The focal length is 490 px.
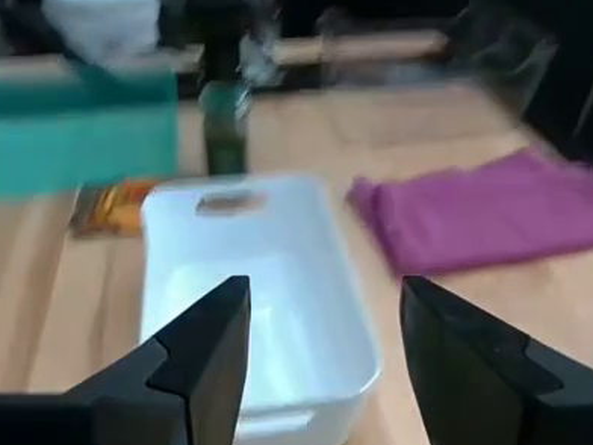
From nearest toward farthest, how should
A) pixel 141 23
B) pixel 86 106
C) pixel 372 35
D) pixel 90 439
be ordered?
pixel 90 439, pixel 86 106, pixel 372 35, pixel 141 23

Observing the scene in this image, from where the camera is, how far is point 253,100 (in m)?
0.67

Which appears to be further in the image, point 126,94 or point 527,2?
point 527,2

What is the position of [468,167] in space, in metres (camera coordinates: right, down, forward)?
(0.190, -0.062, 0.550)

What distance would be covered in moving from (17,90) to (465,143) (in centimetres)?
54.9

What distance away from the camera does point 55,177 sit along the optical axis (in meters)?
0.49

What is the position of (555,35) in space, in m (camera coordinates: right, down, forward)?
(0.723, -0.523, 1.377)

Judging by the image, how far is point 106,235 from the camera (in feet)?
1.49

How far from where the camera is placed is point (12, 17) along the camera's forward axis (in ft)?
1.81

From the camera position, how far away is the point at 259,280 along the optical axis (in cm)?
41.4

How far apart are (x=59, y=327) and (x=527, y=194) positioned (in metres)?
0.44

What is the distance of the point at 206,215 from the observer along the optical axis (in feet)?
1.31

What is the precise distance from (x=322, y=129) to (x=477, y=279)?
27.6cm

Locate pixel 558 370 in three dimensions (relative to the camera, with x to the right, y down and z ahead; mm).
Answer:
(35, 19, 66)

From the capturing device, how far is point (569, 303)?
40.6 centimetres

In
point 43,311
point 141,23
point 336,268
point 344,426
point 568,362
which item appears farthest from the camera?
point 141,23

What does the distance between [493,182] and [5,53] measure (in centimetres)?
268.3

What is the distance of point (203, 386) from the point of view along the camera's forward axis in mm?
66

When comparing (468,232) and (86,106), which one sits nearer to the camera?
(468,232)

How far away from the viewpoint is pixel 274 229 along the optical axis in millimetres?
417

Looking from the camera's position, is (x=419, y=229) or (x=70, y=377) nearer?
(x=70, y=377)

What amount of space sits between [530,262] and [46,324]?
0.41 m

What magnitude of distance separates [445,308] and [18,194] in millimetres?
514
